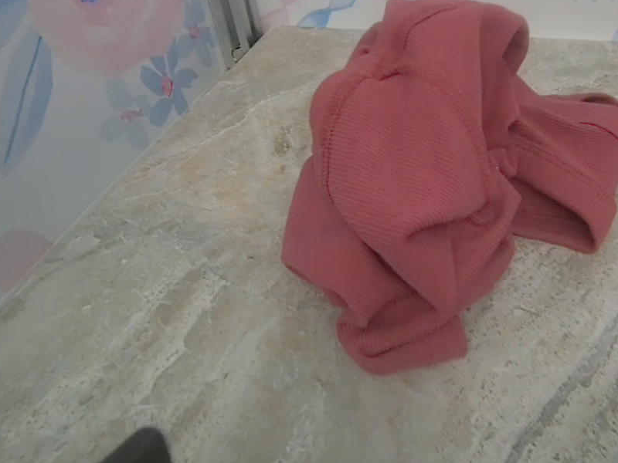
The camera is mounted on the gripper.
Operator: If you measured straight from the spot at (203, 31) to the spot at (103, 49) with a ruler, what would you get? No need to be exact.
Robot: Approximately 12 centimeters.
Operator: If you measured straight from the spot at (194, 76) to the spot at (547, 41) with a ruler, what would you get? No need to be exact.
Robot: Approximately 32 centimeters.
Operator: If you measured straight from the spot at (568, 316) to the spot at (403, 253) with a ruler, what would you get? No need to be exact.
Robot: Approximately 9 centimeters.
